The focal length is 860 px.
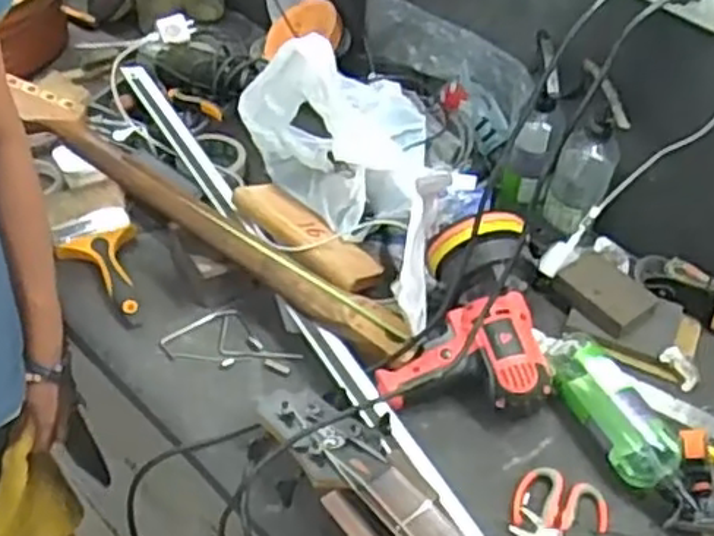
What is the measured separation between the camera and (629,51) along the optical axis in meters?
0.90

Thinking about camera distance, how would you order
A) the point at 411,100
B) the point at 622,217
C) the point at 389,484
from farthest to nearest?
the point at 411,100
the point at 622,217
the point at 389,484

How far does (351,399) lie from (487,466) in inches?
6.03

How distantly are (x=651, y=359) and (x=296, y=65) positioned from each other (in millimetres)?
529

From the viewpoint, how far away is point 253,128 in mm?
1047

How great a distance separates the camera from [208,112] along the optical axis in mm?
1215

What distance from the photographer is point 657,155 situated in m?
0.98

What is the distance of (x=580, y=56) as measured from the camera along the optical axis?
966mm

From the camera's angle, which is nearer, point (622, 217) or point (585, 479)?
point (585, 479)

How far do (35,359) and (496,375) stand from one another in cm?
51.1

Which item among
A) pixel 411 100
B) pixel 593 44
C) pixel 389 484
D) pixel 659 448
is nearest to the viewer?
pixel 389 484

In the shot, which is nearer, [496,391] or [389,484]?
[389,484]

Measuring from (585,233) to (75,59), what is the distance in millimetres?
829

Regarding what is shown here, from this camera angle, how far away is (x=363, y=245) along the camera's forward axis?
1.05 meters

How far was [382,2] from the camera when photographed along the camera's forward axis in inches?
46.13

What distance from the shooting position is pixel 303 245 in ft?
3.29

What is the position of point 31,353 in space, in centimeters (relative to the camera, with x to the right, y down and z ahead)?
(-36.5, 9.6, 95.4)

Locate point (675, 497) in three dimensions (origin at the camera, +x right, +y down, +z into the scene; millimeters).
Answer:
(303, 218, 826)

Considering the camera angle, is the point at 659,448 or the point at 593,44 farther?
the point at 593,44

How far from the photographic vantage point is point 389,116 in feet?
3.63

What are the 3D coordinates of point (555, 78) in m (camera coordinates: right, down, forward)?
(0.228, -0.218, 0.994)

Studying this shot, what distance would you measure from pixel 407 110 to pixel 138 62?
41.8 centimetres

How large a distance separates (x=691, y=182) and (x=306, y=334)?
46.1cm
